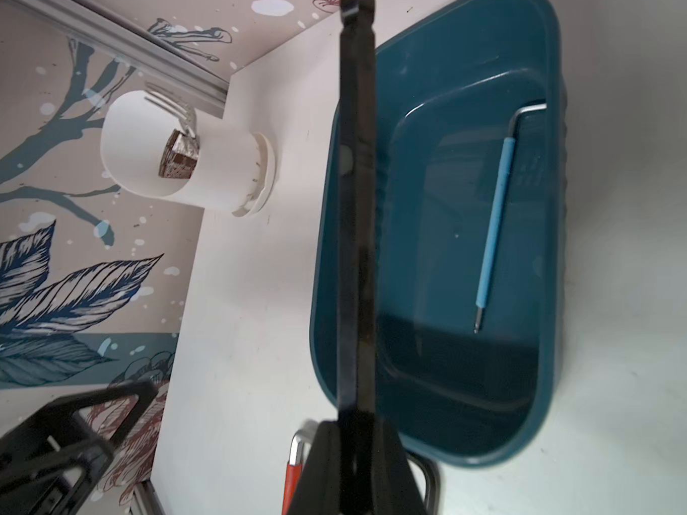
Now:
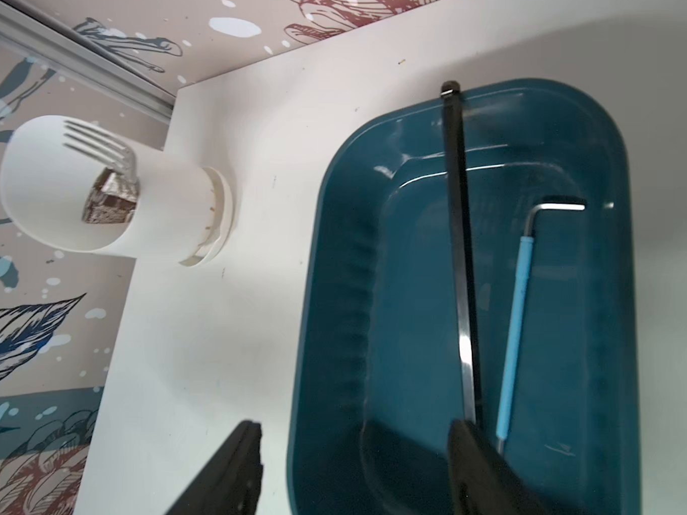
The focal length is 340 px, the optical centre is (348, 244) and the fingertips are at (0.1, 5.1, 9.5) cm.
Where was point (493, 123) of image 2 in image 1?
[474, 36]
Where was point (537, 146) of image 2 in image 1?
[512, 53]
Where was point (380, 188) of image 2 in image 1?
[389, 117]
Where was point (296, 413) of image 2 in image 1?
[316, 293]
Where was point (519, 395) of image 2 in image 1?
[496, 271]
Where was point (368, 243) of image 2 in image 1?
[380, 167]
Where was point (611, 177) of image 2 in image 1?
[546, 50]
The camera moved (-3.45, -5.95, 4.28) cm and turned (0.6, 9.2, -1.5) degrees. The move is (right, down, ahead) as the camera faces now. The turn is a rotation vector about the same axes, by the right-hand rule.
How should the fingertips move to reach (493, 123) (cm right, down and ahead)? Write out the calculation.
Match in image 1: (474, 36)
Lens distortion: small
Corrected for the turn = (474, 36) rotated by (-0.6, -9.2, 1.5) degrees = (419, 53)
Shift in x = 419 - 493 = -74 px
Pixels from centre = 419 - 348 = 71 px
Depth = (focal length * move right - pixels from centre * move ahead) / shift = (340 * (-3.45) - 71 * 4.28) / (-74) = (-1173 - 303.88) / (-74) = -1476.88 / (-74) = 20.0 cm
Right of the camera ~ 8.5 cm
Down from the camera ~ -6.6 cm
Offset = (right, down, depth) - fingertips = (8.5, -6.6, 20.0) - (0.1, 5.1, 9.5) = (8.4, -11.7, 10.5) cm
Would the fingertips close on that exact spot? no
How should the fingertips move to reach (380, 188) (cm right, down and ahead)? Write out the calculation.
Match in image 1: (389, 117)
Lens distortion: small, but non-square pixels can throw off triangulation
Depth ~ 25.0 cm
Right of the camera ~ 2.3 cm
Down from the camera ~ -3.9 cm
Offset = (right, down, depth) - fingertips = (2.3, -3.9, 25.0) - (0.1, 5.1, 9.5) = (2.2, -9.0, 15.5) cm
Would the fingertips close on that exact spot? no
